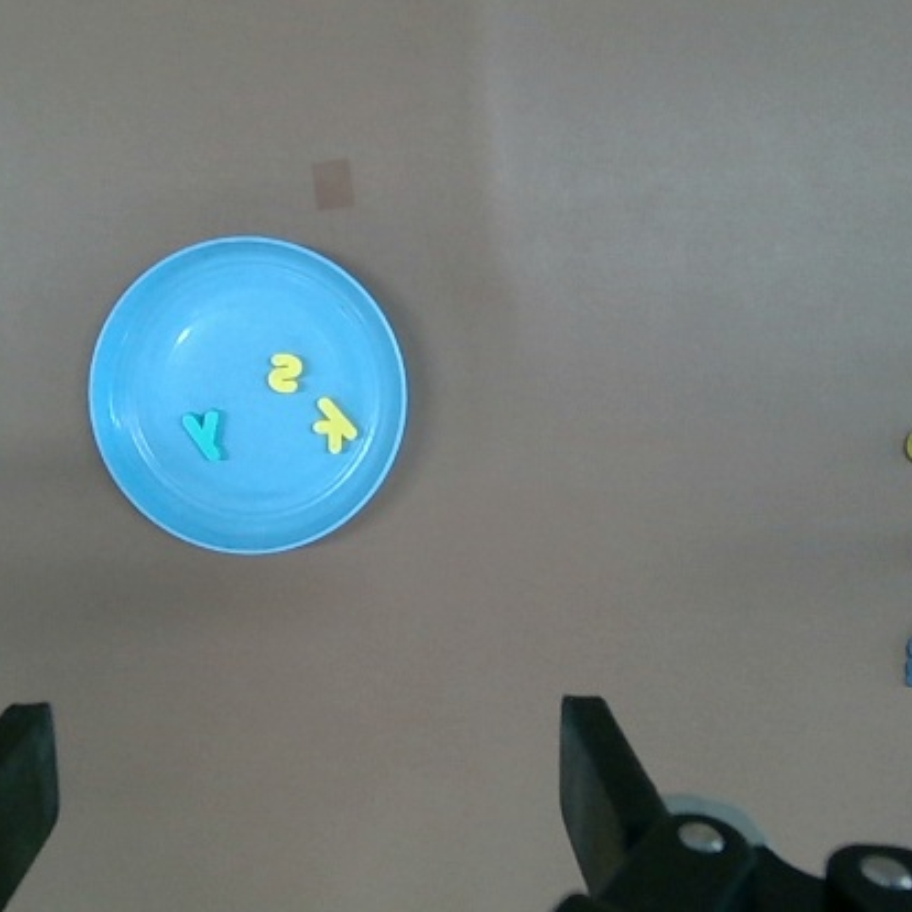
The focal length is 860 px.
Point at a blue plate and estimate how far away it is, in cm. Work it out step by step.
Position in the image: (250, 384)
Edges: (89, 395), (406, 395)
Size in the image = 406 - 89 = 317 px
Real size ≈ 19.7 cm
Depth = focal length * real size / size in the image = 860 * 19.7 / 317 = 53.4 cm
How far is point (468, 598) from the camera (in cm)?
56.4
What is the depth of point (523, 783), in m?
0.576
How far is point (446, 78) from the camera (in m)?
0.531
